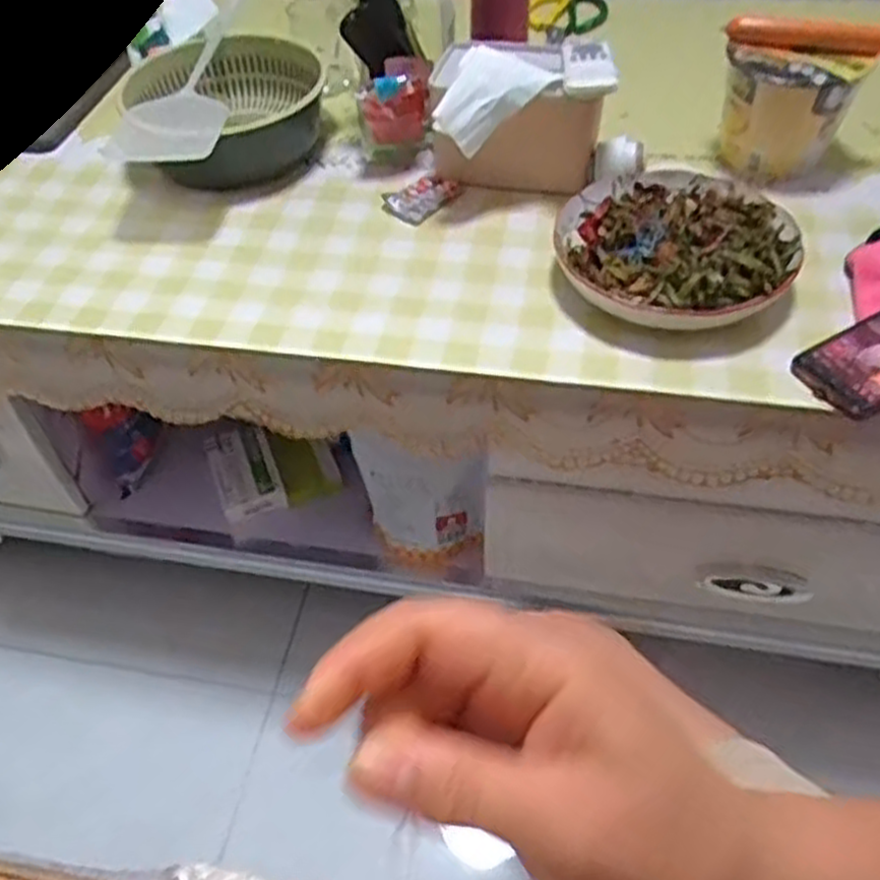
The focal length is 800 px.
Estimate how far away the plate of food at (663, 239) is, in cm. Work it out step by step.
Edges: (553, 234), (802, 266)
Real size ≈ 22.6 cm
Apparent size = √((802 − 553)² + (266 − 234)²) = 251 px
Depth = focal length × real size / apparent size = 800 × 22.6 / 251 = 72.0 cm
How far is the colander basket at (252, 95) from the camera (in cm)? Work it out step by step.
Edges: (121, 110), (321, 110)
Real size ≈ 22.6 cm
Apparent size = 321 − 121 = 200 px
Depth = focal length × real size / apparent size = 800 × 22.6 / 200 = 90.4 cm
